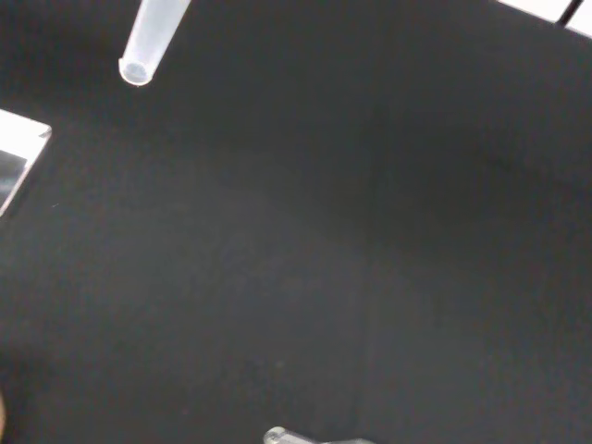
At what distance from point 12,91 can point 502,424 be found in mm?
489

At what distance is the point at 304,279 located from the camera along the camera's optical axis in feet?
1.540

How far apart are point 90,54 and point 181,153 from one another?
5.28 inches

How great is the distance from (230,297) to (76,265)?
0.116 meters

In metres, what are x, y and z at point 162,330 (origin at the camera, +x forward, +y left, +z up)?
(0.410, 0.099, -0.078)

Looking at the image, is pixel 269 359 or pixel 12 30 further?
pixel 12 30

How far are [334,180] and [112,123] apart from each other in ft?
0.677

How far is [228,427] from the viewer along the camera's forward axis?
0.389 metres

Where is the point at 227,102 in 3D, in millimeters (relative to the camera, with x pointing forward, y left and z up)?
(550, 69, 118)

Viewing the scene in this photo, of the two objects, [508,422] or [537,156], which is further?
[537,156]

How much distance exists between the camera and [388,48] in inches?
26.55

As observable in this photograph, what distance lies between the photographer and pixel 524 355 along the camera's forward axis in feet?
1.634

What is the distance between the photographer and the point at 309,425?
0.407m

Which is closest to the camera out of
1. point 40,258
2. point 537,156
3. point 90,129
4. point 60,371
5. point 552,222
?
point 60,371

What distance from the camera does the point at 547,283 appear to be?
55.2 cm

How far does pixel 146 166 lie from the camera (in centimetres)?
48.2

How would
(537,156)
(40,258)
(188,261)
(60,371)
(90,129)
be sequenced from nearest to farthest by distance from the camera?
(60,371)
(40,258)
(188,261)
(90,129)
(537,156)

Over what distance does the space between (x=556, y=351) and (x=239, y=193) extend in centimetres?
31.7

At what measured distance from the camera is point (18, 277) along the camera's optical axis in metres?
0.399

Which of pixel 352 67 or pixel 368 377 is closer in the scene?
pixel 368 377

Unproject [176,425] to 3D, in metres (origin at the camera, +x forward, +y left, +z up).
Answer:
(0.380, 0.082, -0.135)

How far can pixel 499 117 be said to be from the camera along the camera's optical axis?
669mm

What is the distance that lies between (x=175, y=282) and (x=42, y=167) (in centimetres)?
14.2
